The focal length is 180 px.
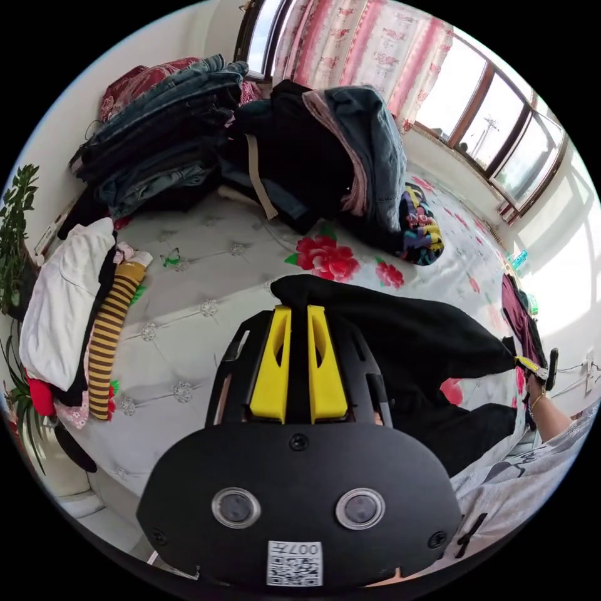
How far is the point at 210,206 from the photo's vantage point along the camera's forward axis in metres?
0.414

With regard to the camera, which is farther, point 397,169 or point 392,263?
point 392,263

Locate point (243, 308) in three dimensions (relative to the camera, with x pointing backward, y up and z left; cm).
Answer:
(-31.0, -0.5, 11.0)

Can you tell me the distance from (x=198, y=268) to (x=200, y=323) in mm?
124

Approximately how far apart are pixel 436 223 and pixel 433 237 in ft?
0.213

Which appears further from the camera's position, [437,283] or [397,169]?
[437,283]

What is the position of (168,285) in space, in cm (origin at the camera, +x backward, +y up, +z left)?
(-29.5, 4.0, 27.4)

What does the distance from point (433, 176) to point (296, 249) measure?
72.38 inches

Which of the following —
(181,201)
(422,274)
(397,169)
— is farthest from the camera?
(422,274)

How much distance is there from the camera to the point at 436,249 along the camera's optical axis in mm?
377

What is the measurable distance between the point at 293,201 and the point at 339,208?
0.116 m

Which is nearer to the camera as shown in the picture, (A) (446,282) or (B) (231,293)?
(B) (231,293)

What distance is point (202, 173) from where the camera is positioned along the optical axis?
0.322 meters

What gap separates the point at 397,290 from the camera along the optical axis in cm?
40.2

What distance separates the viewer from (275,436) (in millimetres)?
47

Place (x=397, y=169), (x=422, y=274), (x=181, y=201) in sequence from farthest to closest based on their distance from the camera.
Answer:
(x=422, y=274)
(x=181, y=201)
(x=397, y=169)

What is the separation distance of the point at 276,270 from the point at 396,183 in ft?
1.014

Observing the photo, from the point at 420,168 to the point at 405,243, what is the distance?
1.538 m

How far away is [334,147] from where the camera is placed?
24.0 cm

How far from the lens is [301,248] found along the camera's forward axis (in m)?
0.400

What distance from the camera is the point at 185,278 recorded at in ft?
1.018

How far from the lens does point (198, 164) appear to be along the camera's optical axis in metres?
0.301

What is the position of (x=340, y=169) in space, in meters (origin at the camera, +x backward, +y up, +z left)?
(-0.287, 0.273, -0.075)
